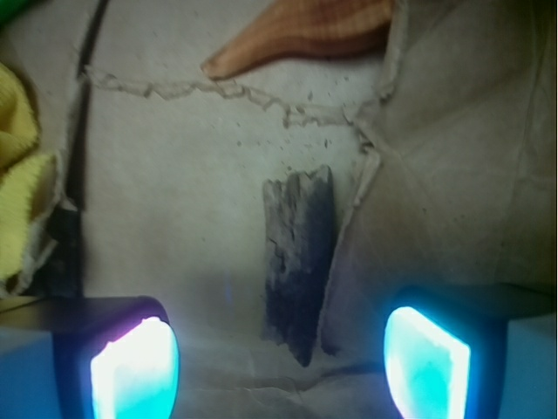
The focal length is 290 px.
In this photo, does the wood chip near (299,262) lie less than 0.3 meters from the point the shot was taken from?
Yes
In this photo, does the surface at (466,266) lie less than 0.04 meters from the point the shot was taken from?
No
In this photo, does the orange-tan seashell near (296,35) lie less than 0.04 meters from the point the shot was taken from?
No
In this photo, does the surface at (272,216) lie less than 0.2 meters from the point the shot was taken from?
Yes
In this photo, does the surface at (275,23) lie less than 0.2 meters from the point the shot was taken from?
Yes
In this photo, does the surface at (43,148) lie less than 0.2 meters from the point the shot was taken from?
Yes
